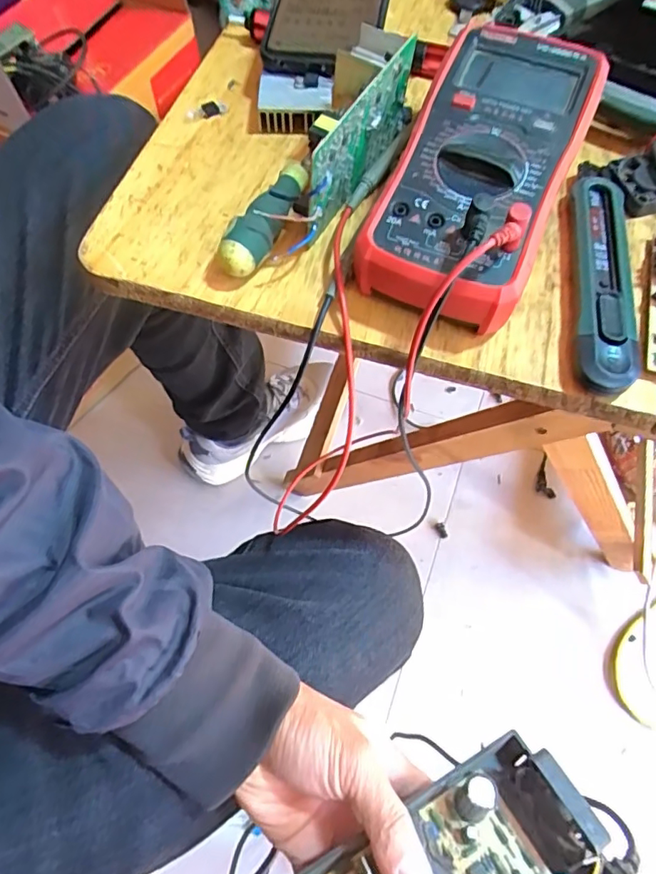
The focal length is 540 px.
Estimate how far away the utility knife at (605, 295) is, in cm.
29.5
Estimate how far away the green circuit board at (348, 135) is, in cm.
30.8
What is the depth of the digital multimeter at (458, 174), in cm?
30.0
